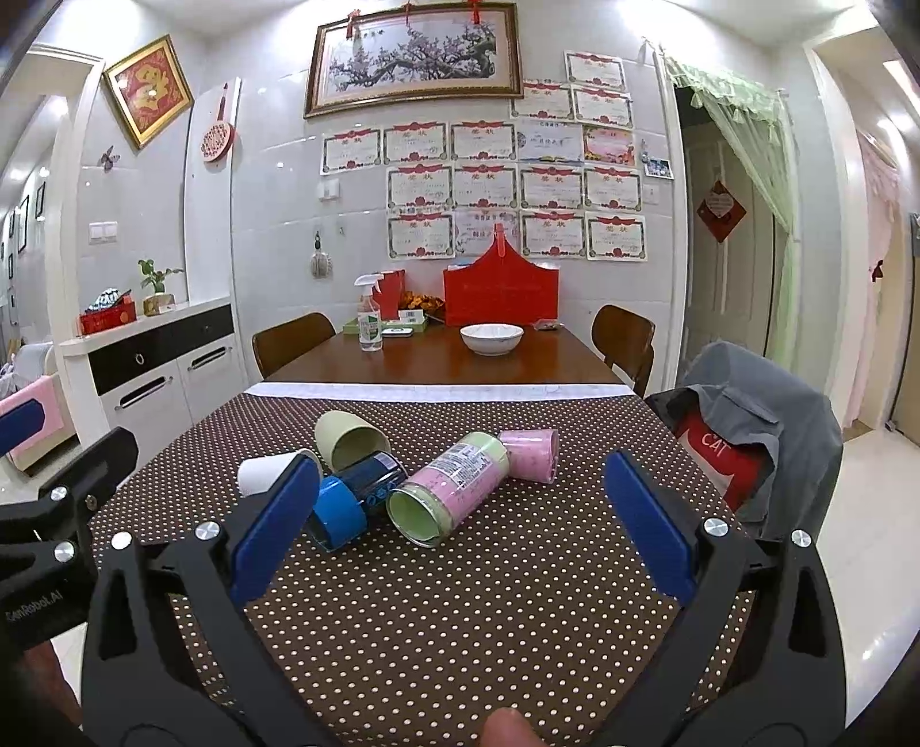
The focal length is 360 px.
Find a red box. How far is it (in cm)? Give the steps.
Location: (501, 296)
Edges: (443, 275), (559, 276)
Apparent size = √((559 - 443)² + (276 - 275)²) = 116 px
Real size ≈ 44.0 cm
Distance from the camera = focal length × real size / apparent size = 360 × 44.0 / 116 = 136.6 cm
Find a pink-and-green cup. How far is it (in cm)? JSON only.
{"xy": [452, 489], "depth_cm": 33.9}
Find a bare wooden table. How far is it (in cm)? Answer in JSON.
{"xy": [437, 362], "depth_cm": 92.9}
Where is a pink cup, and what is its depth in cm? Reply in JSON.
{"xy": [532, 454], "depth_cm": 40.8}
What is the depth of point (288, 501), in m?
0.09
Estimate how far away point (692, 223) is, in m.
2.03
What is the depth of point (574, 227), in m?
1.42
